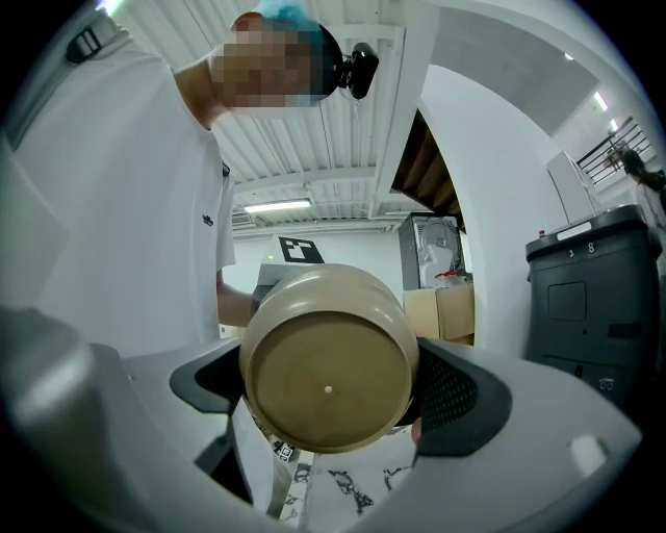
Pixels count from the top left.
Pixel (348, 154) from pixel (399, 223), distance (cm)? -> Straight line: 187.9 cm.
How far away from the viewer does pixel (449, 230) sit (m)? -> Pixel (449, 230) sits about 1.452 m away.
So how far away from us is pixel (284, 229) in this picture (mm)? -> Around 3553 mm.
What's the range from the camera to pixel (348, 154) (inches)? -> I'd say 71.8 in.
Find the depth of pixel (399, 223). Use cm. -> That's 314.9 cm.
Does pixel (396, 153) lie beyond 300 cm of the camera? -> No
